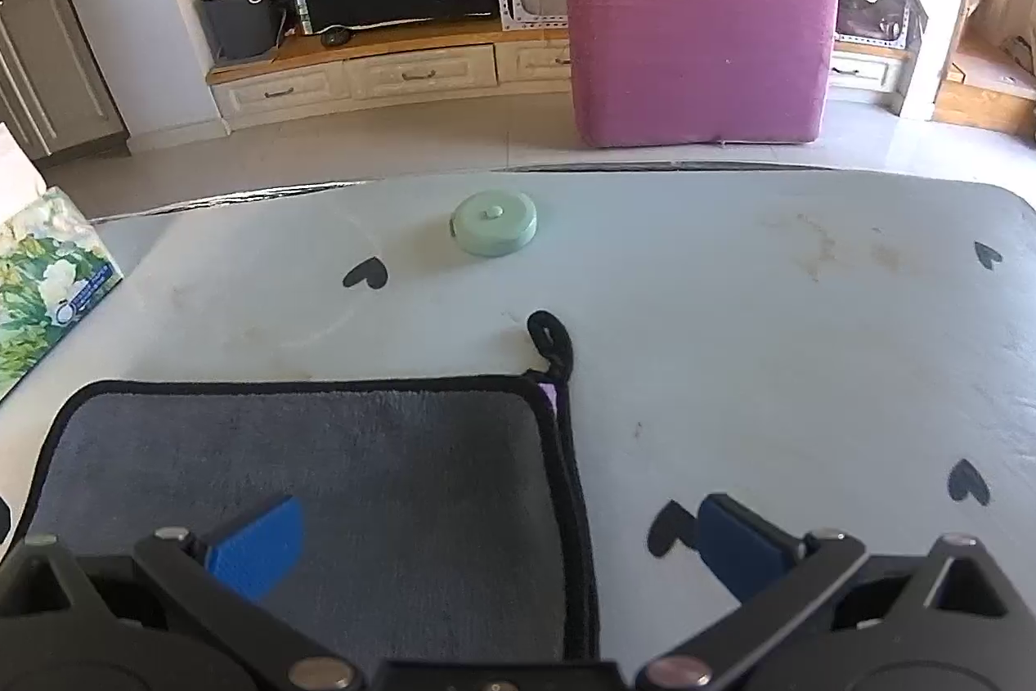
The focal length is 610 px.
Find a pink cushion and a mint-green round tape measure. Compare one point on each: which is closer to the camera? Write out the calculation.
Pink cushion: at (705, 18), depth ≈ 133.6 cm
Mint-green round tape measure: at (496, 222), depth ≈ 34.9 cm
Comparison: 34.9 < 133.6
Answer: mint-green round tape measure
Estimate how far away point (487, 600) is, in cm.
21.1
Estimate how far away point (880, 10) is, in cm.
145.7
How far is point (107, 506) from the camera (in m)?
0.248
